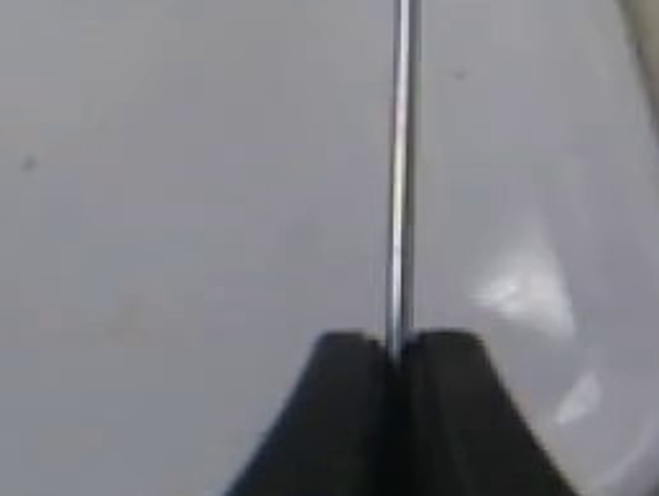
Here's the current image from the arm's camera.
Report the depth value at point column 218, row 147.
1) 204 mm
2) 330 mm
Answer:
1
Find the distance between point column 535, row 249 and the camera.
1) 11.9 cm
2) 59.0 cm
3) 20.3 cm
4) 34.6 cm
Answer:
3
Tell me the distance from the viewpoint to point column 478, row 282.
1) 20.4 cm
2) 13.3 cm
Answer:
1
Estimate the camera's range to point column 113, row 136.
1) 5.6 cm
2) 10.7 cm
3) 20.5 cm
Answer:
3
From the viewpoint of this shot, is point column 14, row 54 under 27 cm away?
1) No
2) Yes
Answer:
2
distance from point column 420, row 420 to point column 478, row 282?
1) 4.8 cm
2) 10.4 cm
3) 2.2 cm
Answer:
2
